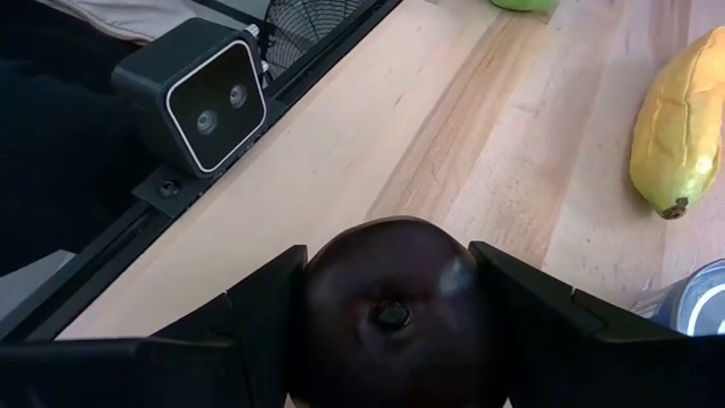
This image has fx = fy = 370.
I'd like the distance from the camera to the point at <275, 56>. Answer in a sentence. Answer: The point at <275, 56> is at a depth of 106.8 centimeters.
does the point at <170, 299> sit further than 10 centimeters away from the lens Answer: yes
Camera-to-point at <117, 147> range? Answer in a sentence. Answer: The depth of the point at <117, 147> is 33.2 centimeters.
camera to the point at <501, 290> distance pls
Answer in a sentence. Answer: The point at <501, 290> sits 8.5 centimeters from the camera.
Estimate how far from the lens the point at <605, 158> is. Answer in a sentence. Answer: The point at <605, 158> appears at a camera distance of 18.8 centimeters.
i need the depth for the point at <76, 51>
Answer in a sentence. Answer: The point at <76, 51> appears at a camera distance of 37.6 centimeters.
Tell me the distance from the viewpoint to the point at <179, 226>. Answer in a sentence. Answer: In this image, the depth of the point at <179, 226> is roughly 15.1 centimeters.
